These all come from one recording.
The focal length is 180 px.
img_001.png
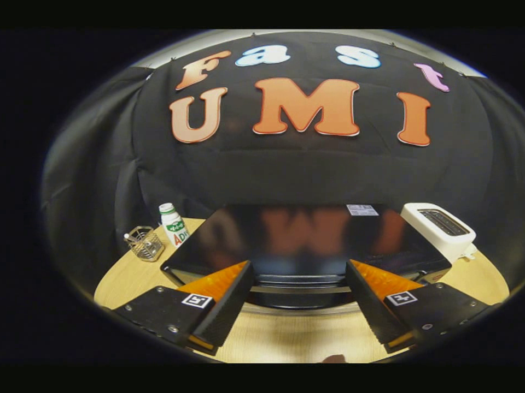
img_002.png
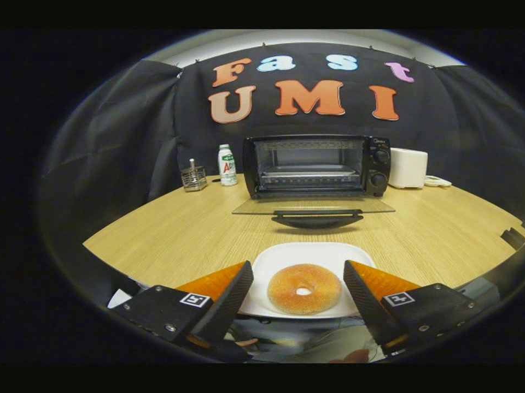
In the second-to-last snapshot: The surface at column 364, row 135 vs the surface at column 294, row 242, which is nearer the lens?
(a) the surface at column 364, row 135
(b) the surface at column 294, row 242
b
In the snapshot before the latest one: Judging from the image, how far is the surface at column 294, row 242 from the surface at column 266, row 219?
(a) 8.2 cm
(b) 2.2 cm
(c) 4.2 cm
a
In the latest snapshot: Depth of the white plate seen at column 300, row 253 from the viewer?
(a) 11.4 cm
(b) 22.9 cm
b
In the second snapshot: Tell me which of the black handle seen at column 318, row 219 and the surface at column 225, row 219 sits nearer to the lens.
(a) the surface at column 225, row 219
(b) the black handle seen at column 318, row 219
b
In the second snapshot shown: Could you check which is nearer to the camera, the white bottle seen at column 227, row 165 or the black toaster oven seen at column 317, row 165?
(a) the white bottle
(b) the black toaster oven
b
